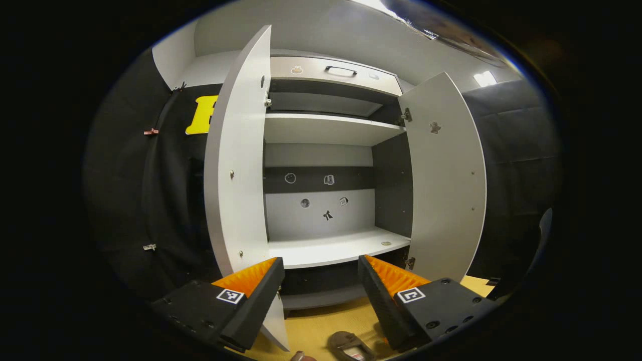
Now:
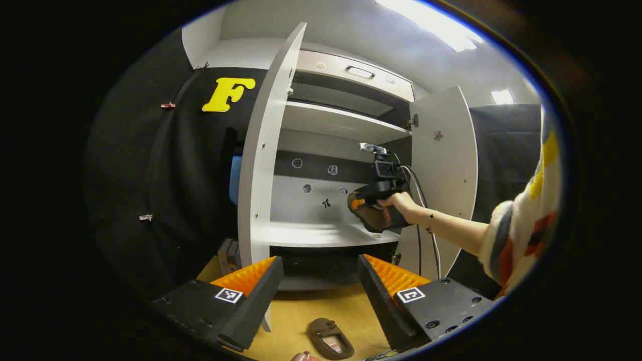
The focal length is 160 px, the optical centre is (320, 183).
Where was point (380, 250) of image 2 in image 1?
[389, 255]
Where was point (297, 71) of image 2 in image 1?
[272, 79]
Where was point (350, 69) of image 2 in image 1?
[329, 69]
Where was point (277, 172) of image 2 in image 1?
[269, 190]
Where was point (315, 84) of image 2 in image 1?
[296, 91]
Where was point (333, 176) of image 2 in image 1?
[330, 186]
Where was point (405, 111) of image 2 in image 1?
[395, 106]
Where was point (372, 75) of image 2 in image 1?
[354, 73]
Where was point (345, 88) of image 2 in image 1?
[329, 91]
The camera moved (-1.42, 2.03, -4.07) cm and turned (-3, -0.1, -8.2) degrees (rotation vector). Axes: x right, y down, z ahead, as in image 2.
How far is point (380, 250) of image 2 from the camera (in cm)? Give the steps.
Match in image 1: (389, 255)
Lens distortion: too large to triangulate
Depth ≈ 60.7 cm
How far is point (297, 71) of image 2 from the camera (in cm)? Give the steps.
Match in image 1: (272, 79)
Lens distortion: too large to triangulate
Depth ≈ 41.0 cm
